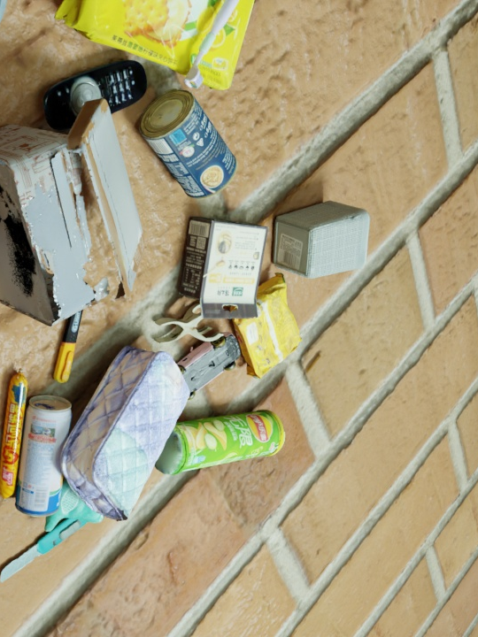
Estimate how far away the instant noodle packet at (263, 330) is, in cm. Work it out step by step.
Opposite edges: (279, 273), (256, 377)
Actual span across the line of sight ≈ 15.5 cm
Span in pixels = √((279 - 256)² + (377 - 273)²) = 107 px
Focal length ≈ 810 px
Depth = focal length · actual span / span in pixels = 810 · 15.5 / 107 = 117.3 cm
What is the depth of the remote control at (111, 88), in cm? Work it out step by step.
Opposite edges: (44, 114), (146, 74)
Actual span across the line of sight ≈ 11.8 cm
Span in pixels = √((146 - 44)² + (114 - 74)²) = 110 px
Depth = focal length · actual span / span in pixels = 810 · 11.8 / 110 = 86.9 cm
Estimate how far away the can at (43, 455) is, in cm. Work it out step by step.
Opposite edges: (51, 395), (34, 516)
Actual span across the line of sight ≈ 14.4 cm
Span in pixels = √((51 - 34)² + (516 - 395)²) = 122 px
Depth = focal length · actual span / span in pixels = 810 · 14.4 / 122 = 95.6 cm
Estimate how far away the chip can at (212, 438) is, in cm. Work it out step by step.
Opposite edges: (157, 460), (284, 435)
Actual span across the line of sight ≈ 18.5 cm
Span in pixels = √((284 - 157)² + (460 - 435)²) = 129 px
Depth = focal length · actual span / span in pixels = 810 · 18.5 / 129 = 116.2 cm
